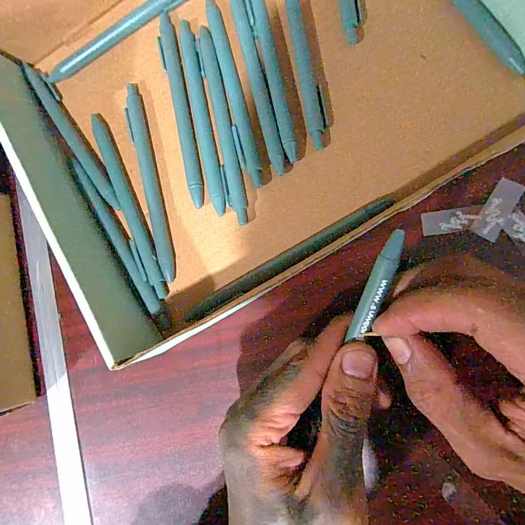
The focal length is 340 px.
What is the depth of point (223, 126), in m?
0.228
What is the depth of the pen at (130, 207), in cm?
23.7
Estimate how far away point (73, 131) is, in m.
0.247
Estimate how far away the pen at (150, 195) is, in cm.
23.8
